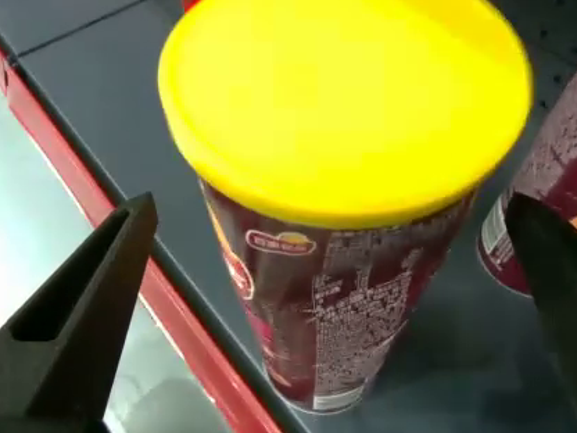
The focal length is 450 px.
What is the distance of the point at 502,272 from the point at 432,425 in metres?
0.097

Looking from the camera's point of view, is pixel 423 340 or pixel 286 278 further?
pixel 423 340

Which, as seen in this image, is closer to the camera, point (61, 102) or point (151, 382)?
point (61, 102)

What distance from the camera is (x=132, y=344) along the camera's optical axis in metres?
1.198

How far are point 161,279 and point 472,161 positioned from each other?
0.250 metres

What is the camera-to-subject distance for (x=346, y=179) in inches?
2.79

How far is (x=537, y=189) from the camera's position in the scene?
0.217 m

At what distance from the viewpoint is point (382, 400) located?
237 mm

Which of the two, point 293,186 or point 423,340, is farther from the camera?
point 423,340

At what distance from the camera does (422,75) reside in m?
0.079

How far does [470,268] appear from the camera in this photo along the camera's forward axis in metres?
0.277

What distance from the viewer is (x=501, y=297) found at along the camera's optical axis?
0.266 meters

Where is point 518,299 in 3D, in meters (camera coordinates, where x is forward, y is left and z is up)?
(0.265, -0.136, -0.049)

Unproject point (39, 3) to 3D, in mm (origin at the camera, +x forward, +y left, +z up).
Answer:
(472, 256, 220)

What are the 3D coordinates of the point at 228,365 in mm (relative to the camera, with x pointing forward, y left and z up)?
(257, 34, -85)

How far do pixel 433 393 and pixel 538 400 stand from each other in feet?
0.181

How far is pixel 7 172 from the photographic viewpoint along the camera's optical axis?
144.2 centimetres

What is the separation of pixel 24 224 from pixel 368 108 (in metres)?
1.502

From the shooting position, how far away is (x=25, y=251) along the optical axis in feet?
4.272

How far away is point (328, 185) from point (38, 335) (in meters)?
0.055

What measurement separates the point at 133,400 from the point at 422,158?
123.9 centimetres

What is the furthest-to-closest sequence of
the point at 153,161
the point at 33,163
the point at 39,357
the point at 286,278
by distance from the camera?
the point at 33,163
the point at 153,161
the point at 286,278
the point at 39,357

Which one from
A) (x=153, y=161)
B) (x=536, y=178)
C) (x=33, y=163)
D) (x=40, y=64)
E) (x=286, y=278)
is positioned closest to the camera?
(x=286, y=278)
